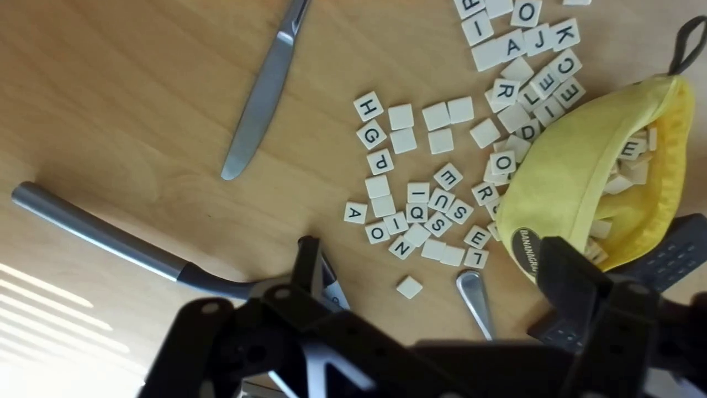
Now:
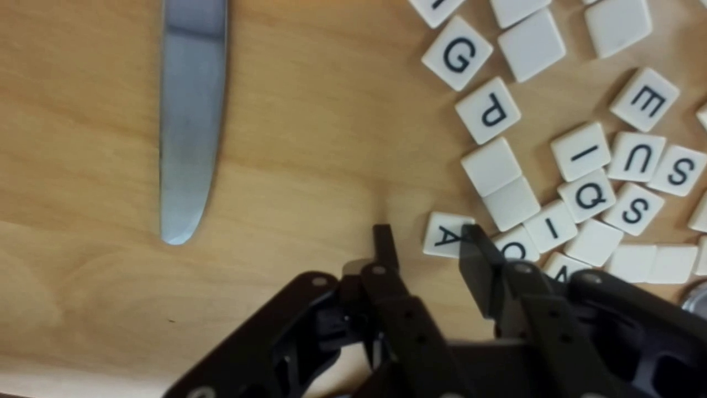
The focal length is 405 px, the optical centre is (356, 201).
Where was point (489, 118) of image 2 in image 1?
[379, 165]
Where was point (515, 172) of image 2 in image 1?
[387, 191]
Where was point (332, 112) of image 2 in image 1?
[313, 142]
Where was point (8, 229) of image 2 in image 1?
[150, 149]
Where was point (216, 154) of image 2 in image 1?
[257, 145]
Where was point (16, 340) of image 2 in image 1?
[130, 203]
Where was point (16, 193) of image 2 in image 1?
[161, 135]
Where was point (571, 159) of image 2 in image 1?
[412, 193]
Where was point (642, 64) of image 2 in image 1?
[449, 161]
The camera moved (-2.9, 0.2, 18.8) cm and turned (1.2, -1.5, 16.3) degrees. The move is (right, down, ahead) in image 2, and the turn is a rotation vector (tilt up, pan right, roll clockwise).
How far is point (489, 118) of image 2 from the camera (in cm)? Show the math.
Same point in image 1: (379, 165)
Lens distortion: small
Without the rotation = (379, 165) rotated by (-1.2, 1.5, -16.3) degrees = (380, 167)
Shift in x = 380 - 489 = -109 px
Pixels from centre = 380 - 356 = 24 px
Depth = (focal length * move right - pixels from centre * move ahead) / shift = (405 * (-2.9) - 24 * 18.8) / (-109) = (-1174.5 - 451.2) / (-109) = -1625.7 / (-109) = 14.9 cm
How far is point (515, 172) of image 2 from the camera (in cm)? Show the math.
Same point in image 1: (387, 191)
Lens distortion: small
Without the rotation = (387, 191) rotated by (-1.2, 1.5, -16.3) degrees = (395, 190)
Shift in x = 395 - 515 = -120 px
Pixels from centre = 395 - 356 = 39 px
Depth = (focal length * move right - pixels from centre * move ahead) / shift = (405 * (-2.9) - 39 * 18.8) / (-120) = (-1174.5 - 733.2) / (-120) = -1907.7 / (-120) = 15.9 cm
